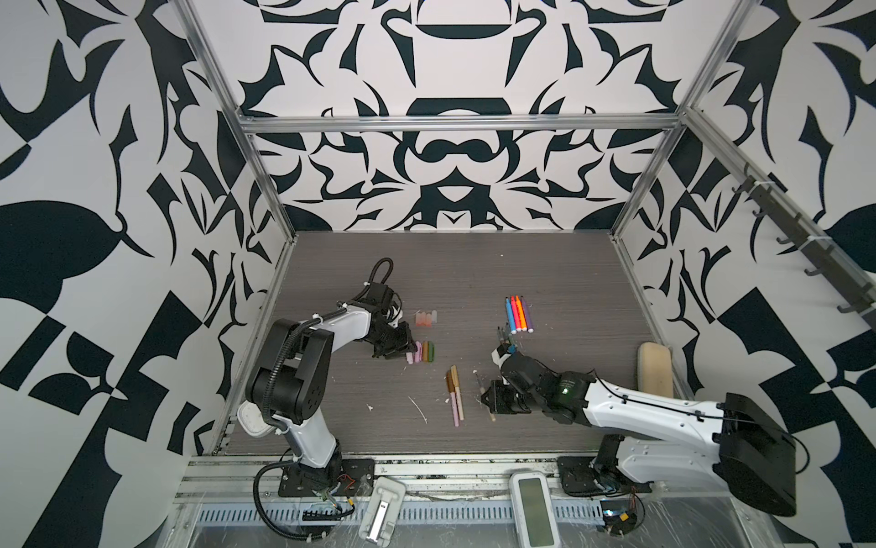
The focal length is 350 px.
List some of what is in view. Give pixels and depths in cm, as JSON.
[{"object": "black coat hook rail", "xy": [823, 258], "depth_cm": 55.7}, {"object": "small green led circuit board", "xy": [617, 514], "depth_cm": 71.9}, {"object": "white handheld display device", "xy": [534, 515], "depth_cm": 67.0}, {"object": "white grey remote device", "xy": [381, 516], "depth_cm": 68.9}]
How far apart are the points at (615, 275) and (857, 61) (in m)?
0.681
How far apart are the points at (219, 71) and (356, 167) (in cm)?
39.9
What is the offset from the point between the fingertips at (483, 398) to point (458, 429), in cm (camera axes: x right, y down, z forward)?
-6.0, 7.5, 0.7
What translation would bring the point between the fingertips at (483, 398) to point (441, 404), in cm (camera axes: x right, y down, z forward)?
-9.9, 3.1, 4.4
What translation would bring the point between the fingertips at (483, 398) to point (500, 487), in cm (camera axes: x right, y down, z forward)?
2.6, 16.3, -6.9
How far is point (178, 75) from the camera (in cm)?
76.9
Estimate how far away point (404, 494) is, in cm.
72.0
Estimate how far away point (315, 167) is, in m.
1.074
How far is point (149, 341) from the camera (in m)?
0.660
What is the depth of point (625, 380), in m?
0.897
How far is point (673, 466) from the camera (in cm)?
54.1
